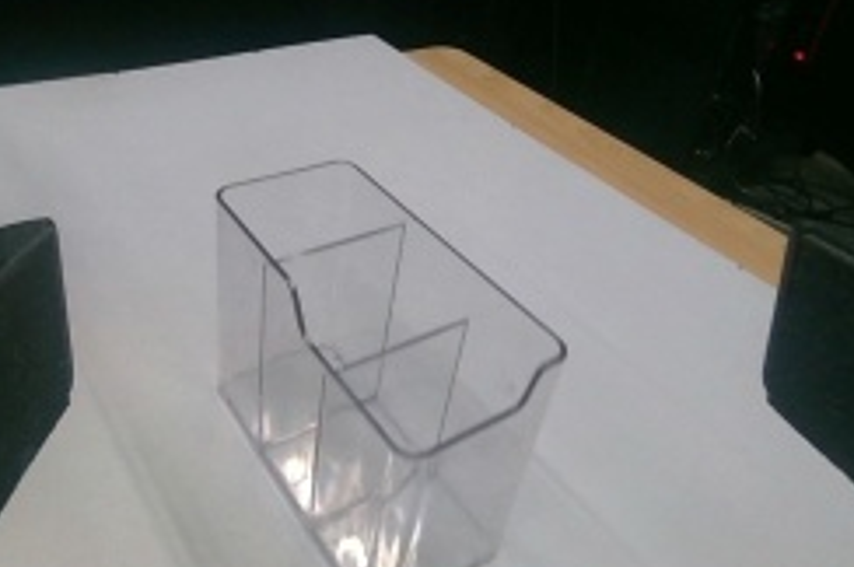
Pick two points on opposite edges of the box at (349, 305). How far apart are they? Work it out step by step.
Physical size ≈ 15.4 cm
Edge pixels: (266, 177), (498, 535)
Size in the image = sqrt((498 - 266)^2 + (535 - 177)^2) = 427 px
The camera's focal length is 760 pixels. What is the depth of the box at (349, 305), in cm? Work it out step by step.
Distance from the camera = focal length * physical size / size in the image = 760 * 15.4 / 427 = 27.4 cm
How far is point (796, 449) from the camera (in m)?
0.342
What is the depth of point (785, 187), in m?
2.089
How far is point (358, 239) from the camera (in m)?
0.277
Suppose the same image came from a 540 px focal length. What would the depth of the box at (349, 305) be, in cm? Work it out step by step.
Distance from the camera = focal length * physical size / size in the image = 540 * 15.4 / 427 = 19.5 cm
